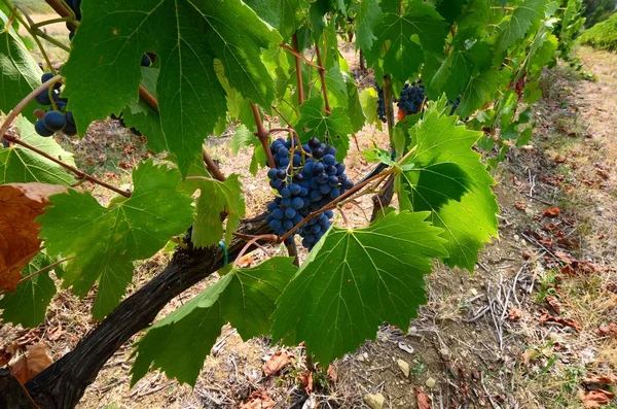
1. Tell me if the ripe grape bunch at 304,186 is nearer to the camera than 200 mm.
No.
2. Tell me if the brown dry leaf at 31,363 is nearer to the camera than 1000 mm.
Yes.
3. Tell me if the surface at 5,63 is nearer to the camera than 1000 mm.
Yes.
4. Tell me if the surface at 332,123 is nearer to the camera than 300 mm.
No.
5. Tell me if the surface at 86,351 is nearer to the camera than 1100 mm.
Yes.
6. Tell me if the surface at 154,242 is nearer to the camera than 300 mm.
No.
